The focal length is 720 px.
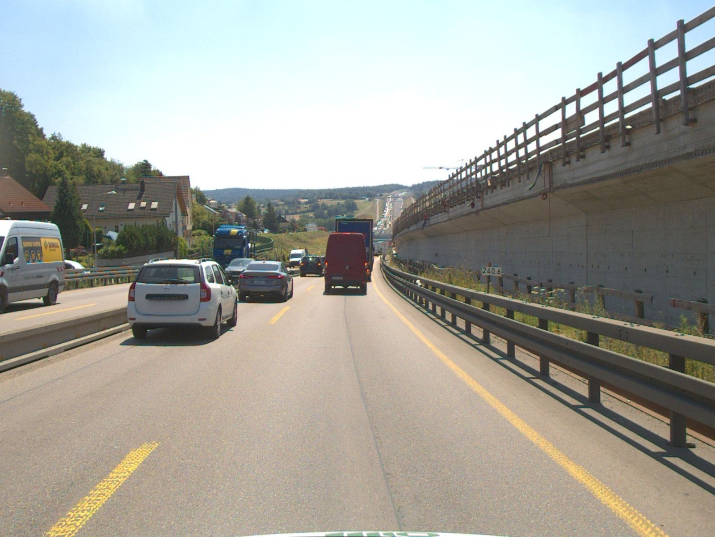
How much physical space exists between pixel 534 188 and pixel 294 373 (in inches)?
582

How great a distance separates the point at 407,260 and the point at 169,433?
6597 centimetres

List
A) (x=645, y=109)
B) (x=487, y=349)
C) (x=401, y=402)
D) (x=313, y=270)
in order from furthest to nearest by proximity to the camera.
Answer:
1. (x=313, y=270)
2. (x=645, y=109)
3. (x=487, y=349)
4. (x=401, y=402)

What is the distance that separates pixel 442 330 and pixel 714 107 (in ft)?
23.5

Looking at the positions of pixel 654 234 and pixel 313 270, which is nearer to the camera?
pixel 654 234

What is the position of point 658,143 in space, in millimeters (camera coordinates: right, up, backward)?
(5861, 2317, -14155)

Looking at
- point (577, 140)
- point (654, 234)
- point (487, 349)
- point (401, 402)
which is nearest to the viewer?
point (401, 402)

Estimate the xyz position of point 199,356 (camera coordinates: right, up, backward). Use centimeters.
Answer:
(-255, -136, -1159)

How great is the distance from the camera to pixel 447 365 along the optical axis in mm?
11003

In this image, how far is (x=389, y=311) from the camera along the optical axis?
2247 cm

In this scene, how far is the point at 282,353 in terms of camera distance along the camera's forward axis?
39.8 ft

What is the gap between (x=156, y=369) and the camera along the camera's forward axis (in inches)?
407

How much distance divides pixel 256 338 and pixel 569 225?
1212 centimetres

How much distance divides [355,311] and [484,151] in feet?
33.7

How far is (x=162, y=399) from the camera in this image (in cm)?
807

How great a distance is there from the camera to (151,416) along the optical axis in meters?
7.22

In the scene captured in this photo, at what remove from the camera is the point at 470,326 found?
53.9 ft

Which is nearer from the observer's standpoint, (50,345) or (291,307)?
(50,345)

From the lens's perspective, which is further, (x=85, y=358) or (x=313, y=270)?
(x=313, y=270)

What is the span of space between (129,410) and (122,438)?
1247 mm

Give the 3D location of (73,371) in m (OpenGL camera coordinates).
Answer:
(-3.99, -1.38, -10.08)

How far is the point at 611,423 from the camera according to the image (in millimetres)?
7242

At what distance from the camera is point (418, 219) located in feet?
191
